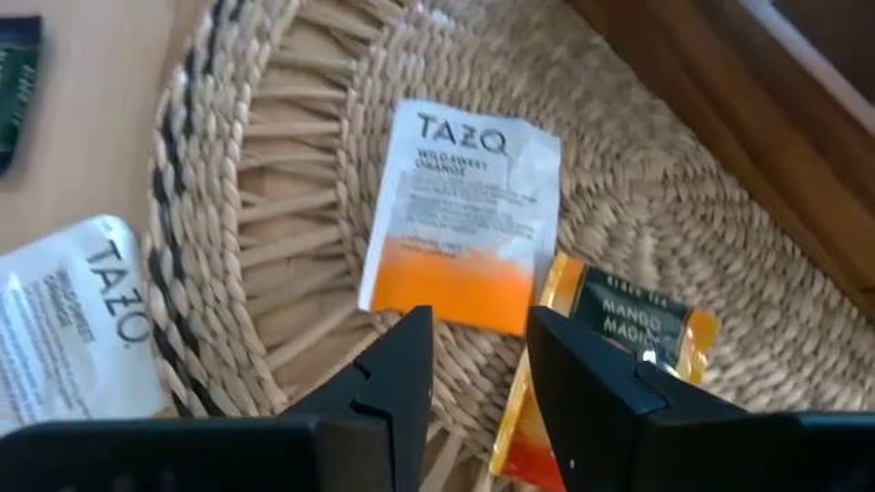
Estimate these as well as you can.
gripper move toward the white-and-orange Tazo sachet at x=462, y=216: Left 0.2 inches, up 0.4 inches, forward 2.2 inches
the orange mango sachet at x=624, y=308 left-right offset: Right 2.0 inches
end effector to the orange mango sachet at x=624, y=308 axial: 1.7 inches
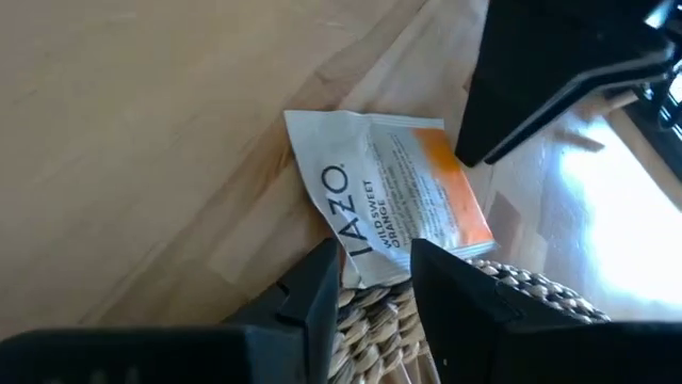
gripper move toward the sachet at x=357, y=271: Left 0.3 inches, down 0.1 inches, back 0.2 inches
